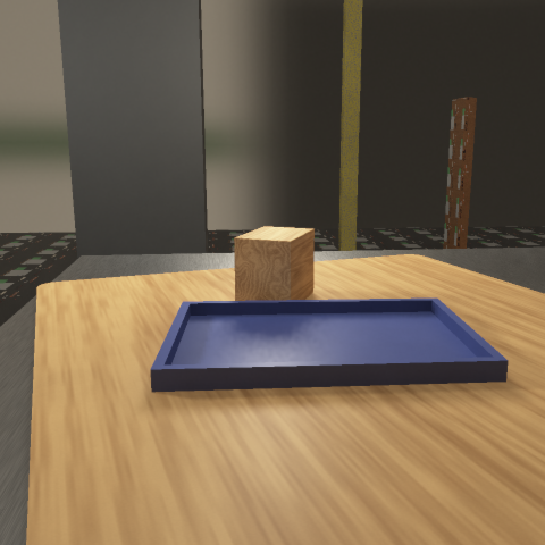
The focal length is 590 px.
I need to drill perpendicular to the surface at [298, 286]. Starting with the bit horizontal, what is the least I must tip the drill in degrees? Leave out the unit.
0
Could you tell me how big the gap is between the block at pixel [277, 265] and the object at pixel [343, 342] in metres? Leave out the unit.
0.006
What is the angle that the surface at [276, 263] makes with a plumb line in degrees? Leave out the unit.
0
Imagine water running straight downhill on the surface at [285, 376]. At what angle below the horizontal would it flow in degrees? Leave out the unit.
90
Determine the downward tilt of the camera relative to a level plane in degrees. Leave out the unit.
13
